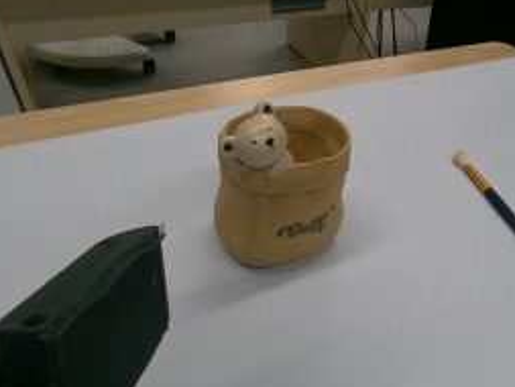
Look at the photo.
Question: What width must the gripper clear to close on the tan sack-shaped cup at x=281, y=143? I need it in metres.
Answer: roughly 0.071 meters

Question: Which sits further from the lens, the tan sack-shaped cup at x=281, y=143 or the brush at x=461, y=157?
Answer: the brush

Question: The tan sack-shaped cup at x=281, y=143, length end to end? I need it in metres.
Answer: roughly 0.100 meters

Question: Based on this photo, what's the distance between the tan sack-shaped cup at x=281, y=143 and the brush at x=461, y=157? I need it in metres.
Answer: roughly 0.223 meters

